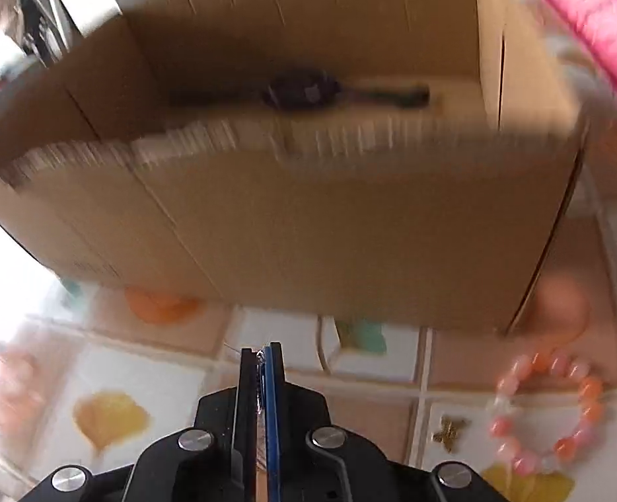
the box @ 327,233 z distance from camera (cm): 13.6
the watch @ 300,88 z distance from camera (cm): 29.7
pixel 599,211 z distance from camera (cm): 18.2
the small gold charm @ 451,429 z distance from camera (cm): 15.0
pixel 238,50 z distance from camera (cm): 31.4
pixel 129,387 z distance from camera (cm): 19.2
